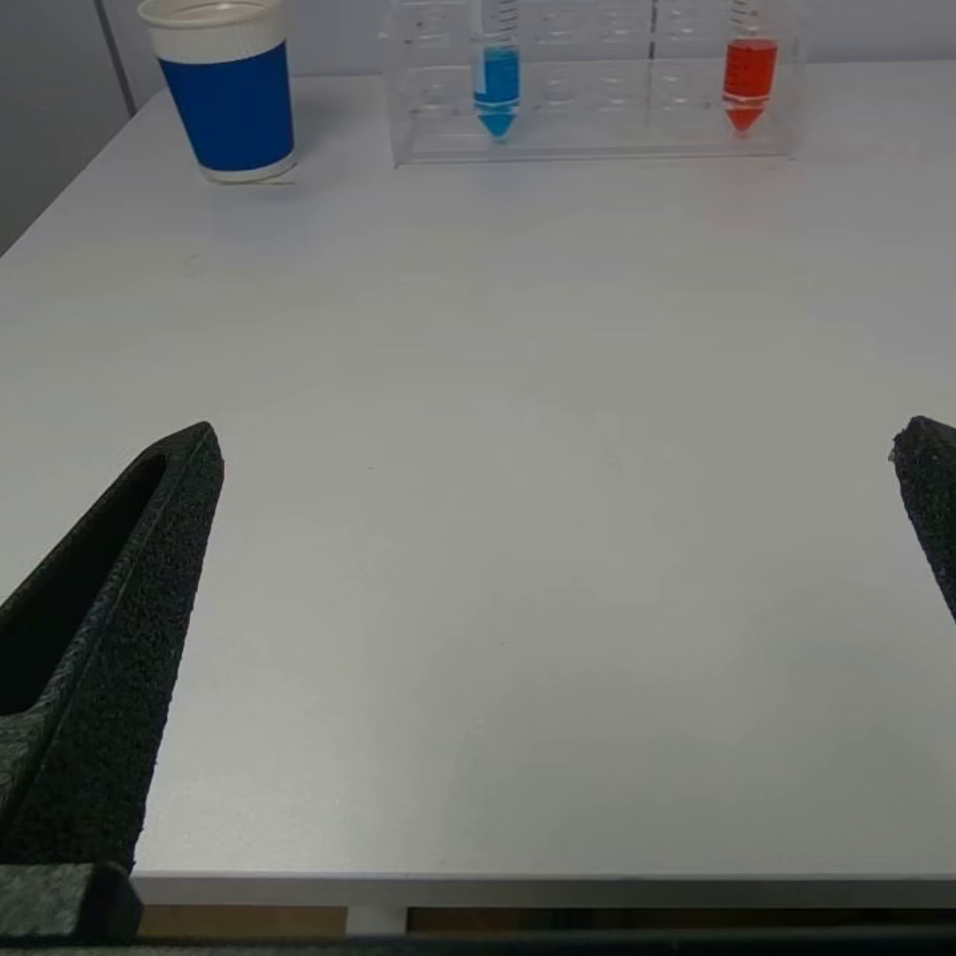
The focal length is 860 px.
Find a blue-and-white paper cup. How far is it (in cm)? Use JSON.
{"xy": [218, 97], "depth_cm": 46.6}
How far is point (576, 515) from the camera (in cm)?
29.2
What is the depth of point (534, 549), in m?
0.28
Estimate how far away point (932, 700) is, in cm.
23.5
